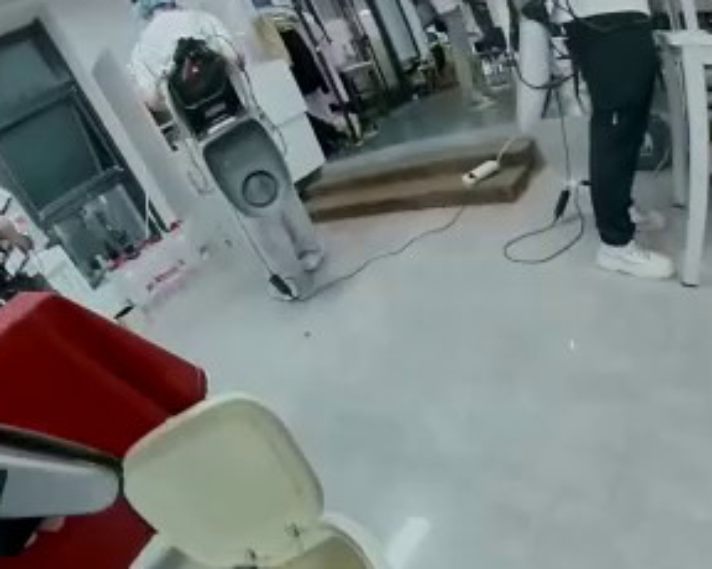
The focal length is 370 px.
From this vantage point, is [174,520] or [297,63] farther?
[297,63]

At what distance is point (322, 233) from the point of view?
2.732 metres

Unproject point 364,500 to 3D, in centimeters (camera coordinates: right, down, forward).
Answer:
(4.3, 52.5, 83.9)

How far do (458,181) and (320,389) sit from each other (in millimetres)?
1673

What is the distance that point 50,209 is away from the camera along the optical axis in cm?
233.7

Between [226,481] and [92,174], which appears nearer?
[226,481]

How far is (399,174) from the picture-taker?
280.2cm

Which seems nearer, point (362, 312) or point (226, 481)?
point (226, 481)

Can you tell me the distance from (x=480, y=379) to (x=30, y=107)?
3.495 meters

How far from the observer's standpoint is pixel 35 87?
2.293 metres

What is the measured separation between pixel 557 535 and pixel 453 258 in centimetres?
129.9

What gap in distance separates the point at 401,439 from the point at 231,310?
1435mm

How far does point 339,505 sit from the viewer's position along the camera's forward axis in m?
0.841

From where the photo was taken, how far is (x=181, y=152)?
2.572 m

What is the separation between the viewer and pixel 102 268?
8.588ft

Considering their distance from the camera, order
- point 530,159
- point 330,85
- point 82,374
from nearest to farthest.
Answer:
point 82,374 → point 530,159 → point 330,85

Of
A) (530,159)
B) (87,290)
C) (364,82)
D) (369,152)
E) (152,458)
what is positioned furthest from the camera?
(364,82)

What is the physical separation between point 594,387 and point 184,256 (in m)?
2.700

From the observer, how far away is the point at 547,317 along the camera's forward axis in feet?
4.134

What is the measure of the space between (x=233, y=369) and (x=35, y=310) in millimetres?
1411

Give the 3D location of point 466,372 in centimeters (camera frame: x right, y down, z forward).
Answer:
(34.3, 25.5, 115.4)

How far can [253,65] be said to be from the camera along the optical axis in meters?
2.908

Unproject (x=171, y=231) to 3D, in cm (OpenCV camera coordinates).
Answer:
(-137.5, -46.4, 271.6)
